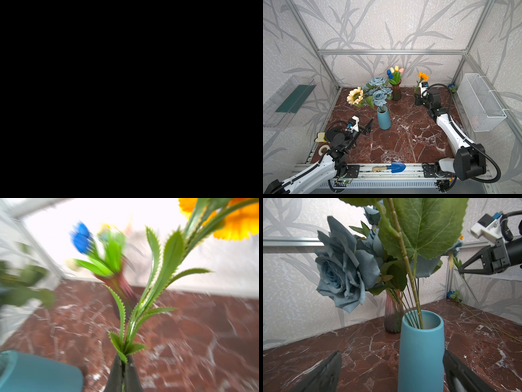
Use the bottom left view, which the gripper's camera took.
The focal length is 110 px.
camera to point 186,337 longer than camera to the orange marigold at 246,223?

yes

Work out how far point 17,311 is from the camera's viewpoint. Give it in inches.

23.4in

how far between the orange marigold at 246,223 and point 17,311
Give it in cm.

91.8cm

